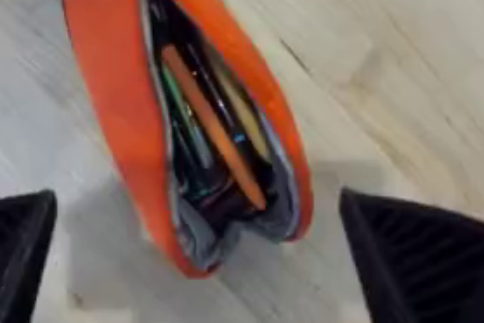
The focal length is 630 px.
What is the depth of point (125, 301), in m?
0.409
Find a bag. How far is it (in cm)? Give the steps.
Position in the image: (122, 75)
Endpoints: (90, 101), (248, 37)
Span in the image = sqrt((248 - 90)^2 + (101 - 37)^2) = 170 px
Actual span: about 9.6 cm
Depth = focal length * actual span / span in the image = 630 * 9.6 / 170 = 35.6 cm
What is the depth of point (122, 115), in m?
0.342
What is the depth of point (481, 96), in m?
0.424
